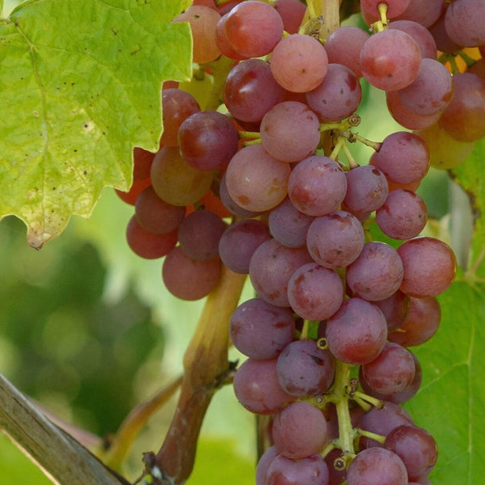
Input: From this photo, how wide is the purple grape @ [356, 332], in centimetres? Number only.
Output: 1.6
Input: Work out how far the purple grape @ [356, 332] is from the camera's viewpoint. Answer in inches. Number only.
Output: 15.5
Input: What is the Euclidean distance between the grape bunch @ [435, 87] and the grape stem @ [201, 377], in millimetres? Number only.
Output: 113
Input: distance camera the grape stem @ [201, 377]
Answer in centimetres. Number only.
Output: 46.5
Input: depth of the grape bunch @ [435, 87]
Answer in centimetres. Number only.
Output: 41.6
